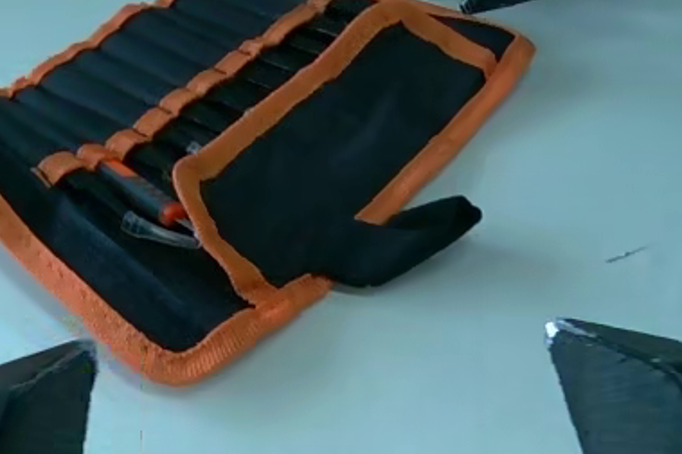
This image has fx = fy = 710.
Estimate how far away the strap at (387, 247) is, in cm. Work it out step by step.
True size ~ 4.5 cm
Edge pixels: (317, 263), (468, 229)
Size in the image = sqrt((468 - 317)**2 + (263 - 229)**2) = 155 px
Depth = focal length * true size / size in the image = 710 * 4.5 / 155 = 20.6 cm
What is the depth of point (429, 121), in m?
0.248
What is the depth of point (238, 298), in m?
0.203
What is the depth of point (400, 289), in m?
0.206
